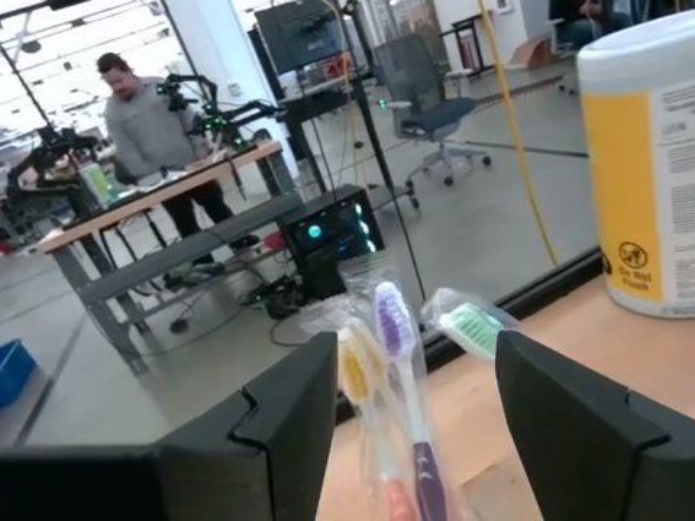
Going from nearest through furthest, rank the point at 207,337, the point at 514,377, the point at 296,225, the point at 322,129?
the point at 514,377 < the point at 296,225 < the point at 207,337 < the point at 322,129

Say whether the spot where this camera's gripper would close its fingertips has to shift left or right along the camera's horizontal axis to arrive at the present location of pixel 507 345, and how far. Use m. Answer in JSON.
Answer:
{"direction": "right", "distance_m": 0.018}

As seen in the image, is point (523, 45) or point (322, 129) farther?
point (523, 45)

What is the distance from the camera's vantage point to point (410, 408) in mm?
175

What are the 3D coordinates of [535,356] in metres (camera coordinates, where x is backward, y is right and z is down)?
(-0.087, 0.036, 0.018)

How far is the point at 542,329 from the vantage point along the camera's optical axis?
40.5 centimetres

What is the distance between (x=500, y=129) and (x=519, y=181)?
141.2cm

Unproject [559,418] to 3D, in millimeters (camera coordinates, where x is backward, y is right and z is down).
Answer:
(-75, 35, 26)

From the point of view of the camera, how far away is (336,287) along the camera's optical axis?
98.61 inches

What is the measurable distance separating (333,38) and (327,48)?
6.9 cm

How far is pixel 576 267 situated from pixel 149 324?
3.144 meters

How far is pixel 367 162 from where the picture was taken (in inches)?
138.17

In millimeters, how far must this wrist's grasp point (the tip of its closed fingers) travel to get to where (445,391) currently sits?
293

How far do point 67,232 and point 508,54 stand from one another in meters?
5.292

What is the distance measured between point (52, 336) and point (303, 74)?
2.689 m

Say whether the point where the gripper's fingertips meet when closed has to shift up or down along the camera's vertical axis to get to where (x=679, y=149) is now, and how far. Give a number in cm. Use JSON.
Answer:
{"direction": "up", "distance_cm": 9.3}

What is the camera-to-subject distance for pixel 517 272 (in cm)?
210.0

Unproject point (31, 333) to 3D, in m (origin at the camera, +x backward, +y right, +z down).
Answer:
(-3.809, -2.501, 0.581)

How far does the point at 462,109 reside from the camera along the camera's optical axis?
11.236 ft

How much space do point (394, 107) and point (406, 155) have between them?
0.655 metres

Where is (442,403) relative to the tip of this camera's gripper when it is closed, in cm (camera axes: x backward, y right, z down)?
(-26.3, 6.1, 9.4)

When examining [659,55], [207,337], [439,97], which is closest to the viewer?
[659,55]

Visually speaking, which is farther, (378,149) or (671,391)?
(378,149)

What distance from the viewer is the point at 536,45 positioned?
5.221m

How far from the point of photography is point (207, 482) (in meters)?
0.044

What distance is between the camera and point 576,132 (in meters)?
3.525

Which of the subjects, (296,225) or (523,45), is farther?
(523,45)
